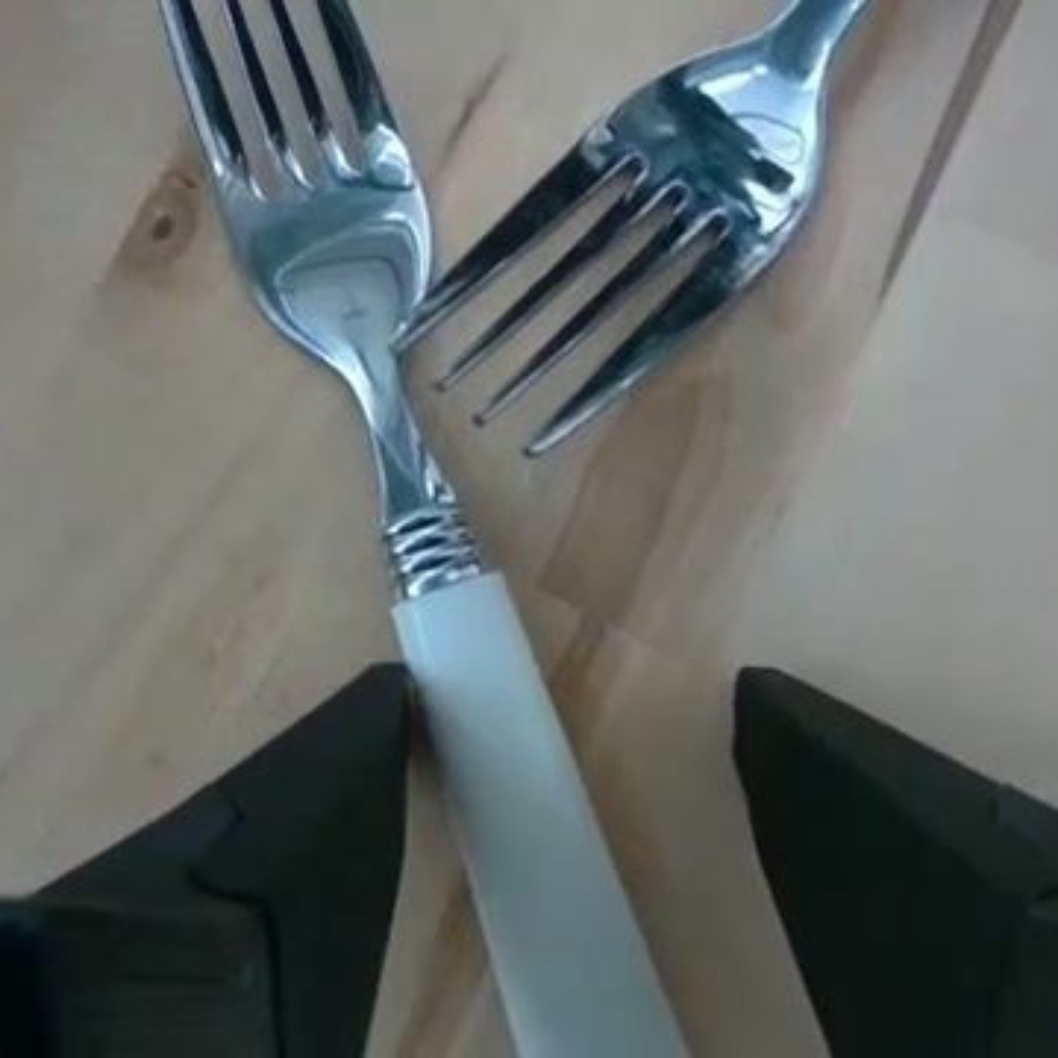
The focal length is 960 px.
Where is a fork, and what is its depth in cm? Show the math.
Position in the image: (706, 142)
Edges: (589, 130), (745, 286)
Size in the image = sqrt((745 - 589)^2 + (286 - 130)^2) = 221 px
True size ≈ 2.7 cm
Distance = focal length * true size / size in the image = 960 * 2.7 / 221 = 11.7 cm
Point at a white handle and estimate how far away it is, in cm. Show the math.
Position in the image: (583, 994)
Edges: (466, 859), (589, 811)
Size in the image = sqrt((589 - 466)^2 + (859 - 811)^2) = 132 px
True size ≈ 1.3 cm
Distance = focal length * true size / size in the image = 960 * 1.3 / 132 = 9.5 cm
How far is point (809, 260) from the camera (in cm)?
11.2
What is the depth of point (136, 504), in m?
0.111
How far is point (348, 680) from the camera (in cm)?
10.8
